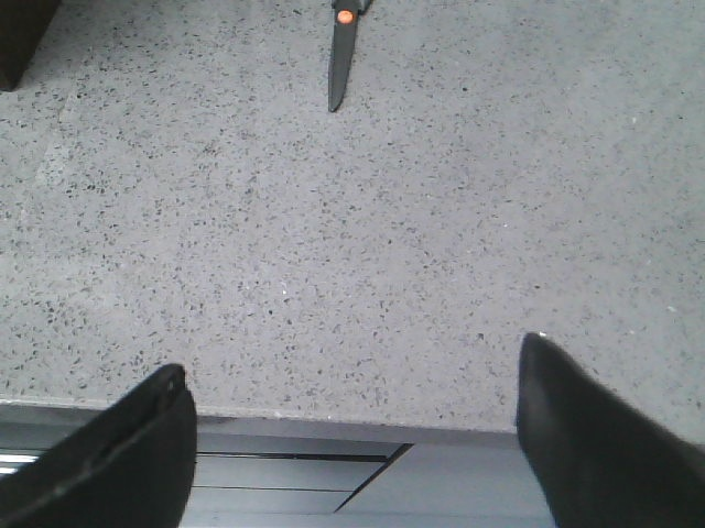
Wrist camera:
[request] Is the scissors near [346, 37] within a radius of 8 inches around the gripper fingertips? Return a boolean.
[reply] False
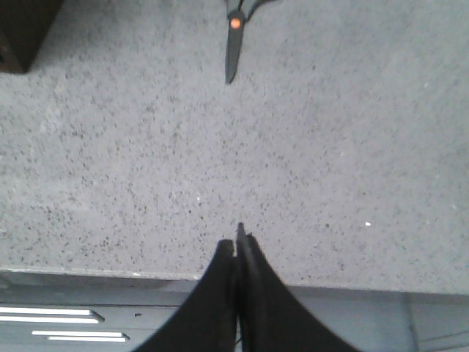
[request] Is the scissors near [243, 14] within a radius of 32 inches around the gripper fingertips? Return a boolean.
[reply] True
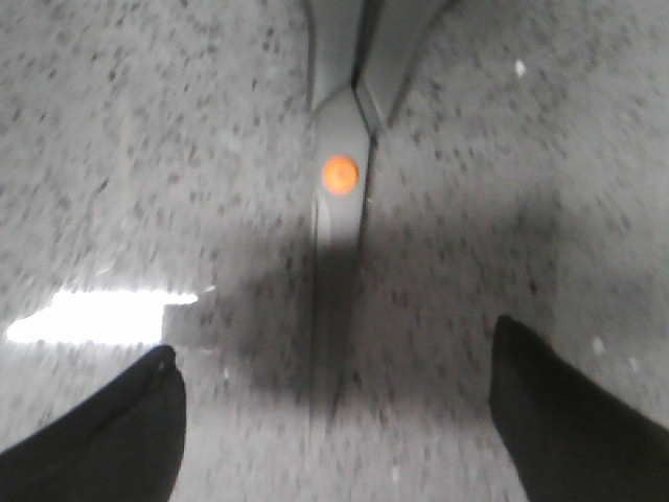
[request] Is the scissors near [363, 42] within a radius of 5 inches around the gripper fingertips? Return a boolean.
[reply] True
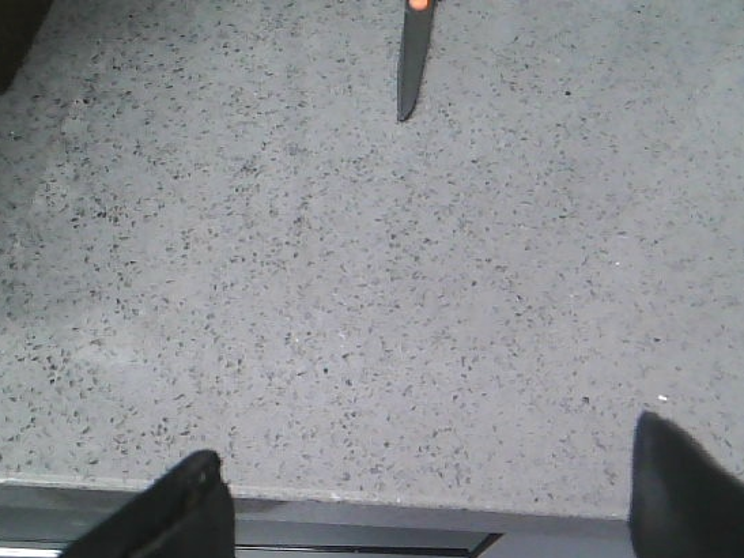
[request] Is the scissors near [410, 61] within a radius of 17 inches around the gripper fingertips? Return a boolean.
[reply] True
